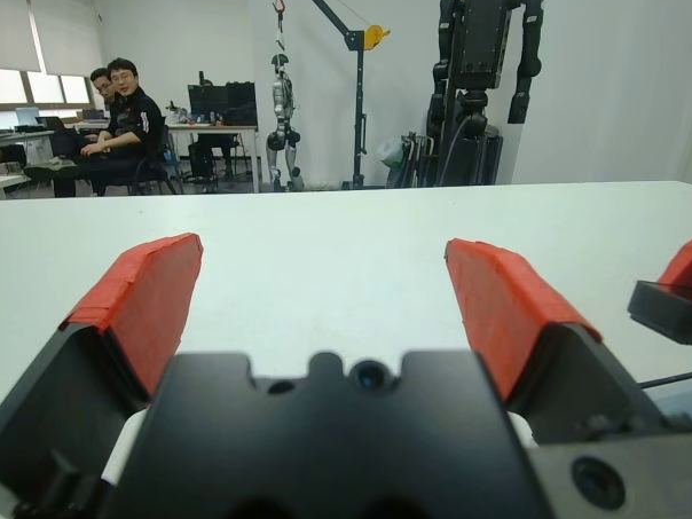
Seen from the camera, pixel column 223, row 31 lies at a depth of 140.5 in.
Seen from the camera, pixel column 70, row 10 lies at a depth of 140.0 in.
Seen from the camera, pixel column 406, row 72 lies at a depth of 110.6 in.
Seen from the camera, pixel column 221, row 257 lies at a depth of 14.1 in.
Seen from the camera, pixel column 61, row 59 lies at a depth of 140.0 in.
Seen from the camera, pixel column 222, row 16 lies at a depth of 138.7 in.
